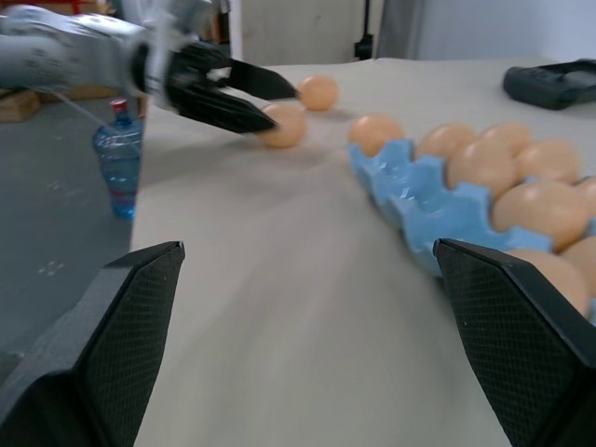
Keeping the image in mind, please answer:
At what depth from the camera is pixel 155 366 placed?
3.12 inches

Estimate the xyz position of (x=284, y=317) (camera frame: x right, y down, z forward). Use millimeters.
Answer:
(-4, 48, 183)

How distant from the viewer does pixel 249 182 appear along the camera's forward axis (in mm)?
297

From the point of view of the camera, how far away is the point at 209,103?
0.952ft

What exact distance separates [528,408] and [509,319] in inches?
0.60

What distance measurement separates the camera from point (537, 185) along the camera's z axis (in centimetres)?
19.9

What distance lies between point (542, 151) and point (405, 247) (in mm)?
120

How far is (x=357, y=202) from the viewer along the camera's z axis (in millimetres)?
274

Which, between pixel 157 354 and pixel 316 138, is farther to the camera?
pixel 316 138

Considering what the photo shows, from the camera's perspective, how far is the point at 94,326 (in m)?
0.060

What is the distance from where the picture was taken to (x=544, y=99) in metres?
0.484

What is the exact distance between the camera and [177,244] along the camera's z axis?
0.098m

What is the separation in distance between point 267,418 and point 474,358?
0.089 metres

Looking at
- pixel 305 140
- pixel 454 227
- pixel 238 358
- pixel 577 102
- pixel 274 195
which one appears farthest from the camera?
pixel 577 102

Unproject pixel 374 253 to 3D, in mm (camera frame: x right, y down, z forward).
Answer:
(50, 20, 225)

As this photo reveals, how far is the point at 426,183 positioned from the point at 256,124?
141 millimetres

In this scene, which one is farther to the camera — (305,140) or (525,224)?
(305,140)

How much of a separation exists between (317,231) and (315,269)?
0.038 meters

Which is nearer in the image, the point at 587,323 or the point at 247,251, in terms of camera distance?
the point at 587,323

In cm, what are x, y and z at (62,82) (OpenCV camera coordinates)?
(-19.7, -12.0, 31.4)

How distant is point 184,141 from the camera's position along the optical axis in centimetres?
36.3

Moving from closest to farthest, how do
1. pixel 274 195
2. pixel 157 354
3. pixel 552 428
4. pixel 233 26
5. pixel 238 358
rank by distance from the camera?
pixel 552 428 → pixel 157 354 → pixel 238 358 → pixel 274 195 → pixel 233 26

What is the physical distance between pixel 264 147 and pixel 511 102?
0.378 meters
